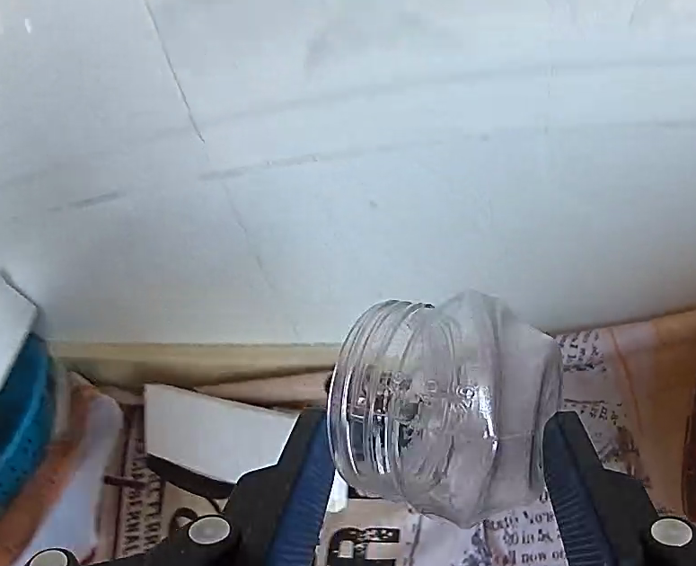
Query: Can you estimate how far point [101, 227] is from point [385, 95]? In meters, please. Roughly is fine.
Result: About 0.20 metres.
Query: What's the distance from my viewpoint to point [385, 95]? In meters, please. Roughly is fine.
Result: I'd estimate 0.24 metres.
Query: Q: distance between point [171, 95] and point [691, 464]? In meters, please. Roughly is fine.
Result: approx 0.31 metres
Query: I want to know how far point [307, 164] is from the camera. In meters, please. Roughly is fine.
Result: About 0.27 metres from the camera.
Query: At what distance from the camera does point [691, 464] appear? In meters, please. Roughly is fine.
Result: 0.21 metres, roughly.
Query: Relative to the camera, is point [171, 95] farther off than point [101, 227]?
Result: Nope.
